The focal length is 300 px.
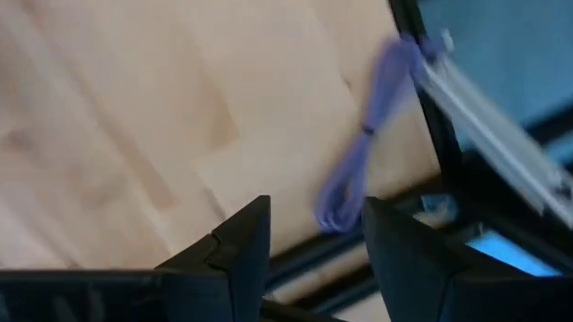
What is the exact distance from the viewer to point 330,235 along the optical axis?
0.851 feet

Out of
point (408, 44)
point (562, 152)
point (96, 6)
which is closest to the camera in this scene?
point (96, 6)

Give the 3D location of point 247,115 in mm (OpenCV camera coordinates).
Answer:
(-29, -35, 228)

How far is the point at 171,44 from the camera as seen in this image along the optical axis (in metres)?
0.207

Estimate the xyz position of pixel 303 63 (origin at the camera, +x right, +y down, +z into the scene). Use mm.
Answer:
(13, -74, 227)

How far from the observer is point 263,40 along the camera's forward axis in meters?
0.218

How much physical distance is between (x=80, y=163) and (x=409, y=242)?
0.228m

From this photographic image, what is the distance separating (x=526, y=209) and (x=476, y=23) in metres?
0.157

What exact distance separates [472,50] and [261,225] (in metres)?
0.256

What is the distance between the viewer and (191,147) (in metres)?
0.226

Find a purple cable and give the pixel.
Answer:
(362, 164)

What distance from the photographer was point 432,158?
263 millimetres

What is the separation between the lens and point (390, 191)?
0.267 metres

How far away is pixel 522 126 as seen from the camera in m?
0.275

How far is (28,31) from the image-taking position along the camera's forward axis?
19.0 cm

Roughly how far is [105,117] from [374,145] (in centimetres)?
20.7

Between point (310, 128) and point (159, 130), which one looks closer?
point (159, 130)

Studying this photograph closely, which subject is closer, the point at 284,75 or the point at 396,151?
the point at 284,75
